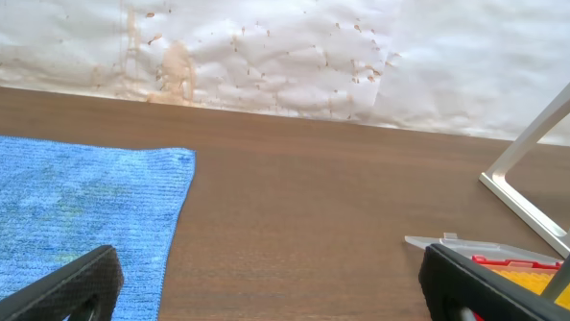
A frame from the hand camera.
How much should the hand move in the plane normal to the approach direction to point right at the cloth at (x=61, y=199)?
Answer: The sideways and vertical offset from the gripper's axis to the cloth at (x=61, y=199) is 9.3 inches to the left and 5.0 inches down.
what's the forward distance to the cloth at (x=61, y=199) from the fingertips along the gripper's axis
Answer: Depth-wise, along the approach, the cloth lies in front of the fingers by 7.7 inches.
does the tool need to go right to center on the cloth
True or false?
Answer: False
